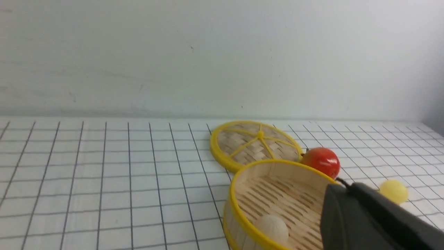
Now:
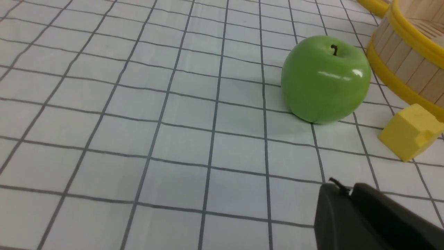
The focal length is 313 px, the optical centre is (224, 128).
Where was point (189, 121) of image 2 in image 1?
out of view
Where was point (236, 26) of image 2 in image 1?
[108, 232]
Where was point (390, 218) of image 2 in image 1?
on the gripper
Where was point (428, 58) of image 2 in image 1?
[257, 243]
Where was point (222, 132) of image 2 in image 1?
out of view
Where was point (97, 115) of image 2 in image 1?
out of view
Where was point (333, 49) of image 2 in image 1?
out of view
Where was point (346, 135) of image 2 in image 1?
out of view
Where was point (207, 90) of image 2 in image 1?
out of view
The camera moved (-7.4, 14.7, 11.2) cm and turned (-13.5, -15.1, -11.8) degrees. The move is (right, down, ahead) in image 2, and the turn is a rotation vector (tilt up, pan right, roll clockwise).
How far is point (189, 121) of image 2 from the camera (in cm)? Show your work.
Match in image 1: out of view, so can't triangulate
Estimated depth: about 28.0 cm
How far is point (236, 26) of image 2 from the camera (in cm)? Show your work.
Match in image 1: (108, 232)
Lens distortion: small
With the camera's turn undone = (108, 232) rotated by (13.5, 15.1, 11.8) degrees = (188, 136)
Disparity in y = 136 - 26 = 110 px
Pixels from centre = 136 - 128 = 8 px
Depth = (focal length * move down - pixels from centre * move ahead) / disparity = (313 * 14.7 - 8 * 11.2) / 110 = (4601.1 - 89.6) / 110 = 4511.5 / 110 = 41.0 cm
